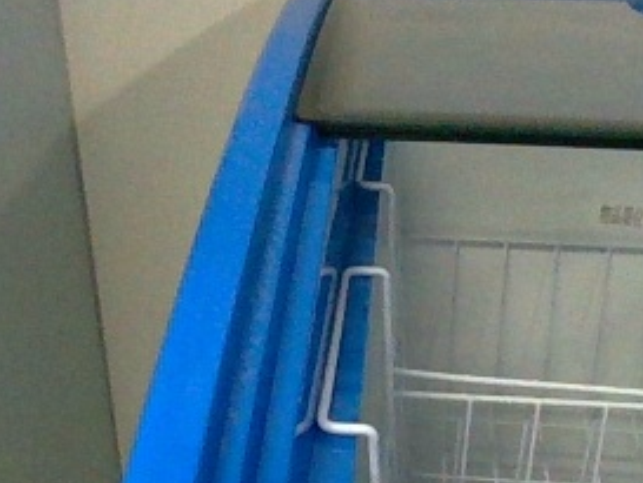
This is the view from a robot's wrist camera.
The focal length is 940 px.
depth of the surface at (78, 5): 81.8 centimeters
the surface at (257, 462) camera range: 30.5 centimeters
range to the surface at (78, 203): 88.1 centimeters
